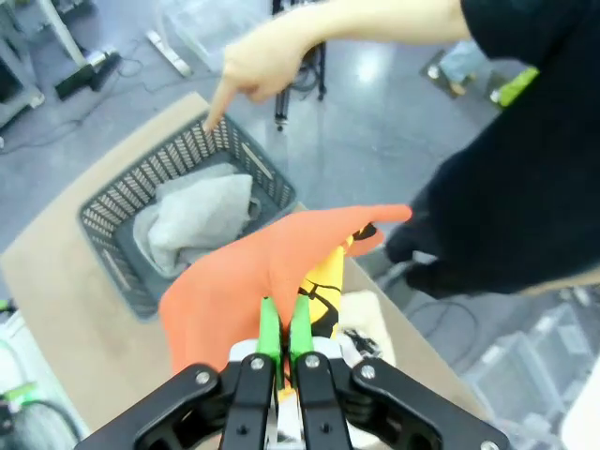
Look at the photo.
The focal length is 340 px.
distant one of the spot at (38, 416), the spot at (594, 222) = spot at (38, 416)
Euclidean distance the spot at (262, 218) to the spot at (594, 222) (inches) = 21.4
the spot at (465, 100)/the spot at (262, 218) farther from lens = spot at (465, 100)
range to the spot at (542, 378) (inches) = 49.9
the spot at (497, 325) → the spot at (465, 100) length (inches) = 53.3
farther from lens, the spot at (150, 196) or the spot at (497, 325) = spot at (497, 325)
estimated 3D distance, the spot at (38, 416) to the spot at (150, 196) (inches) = 25.5
